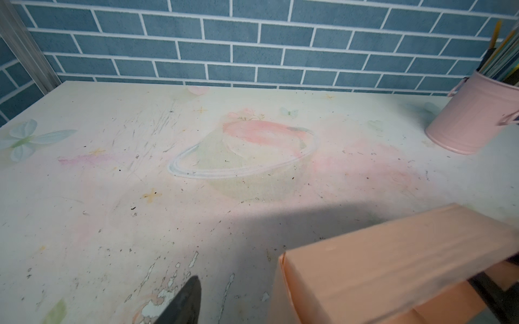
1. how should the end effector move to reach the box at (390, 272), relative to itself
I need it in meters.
right by 0.069, up by 0.008 and back by 0.002
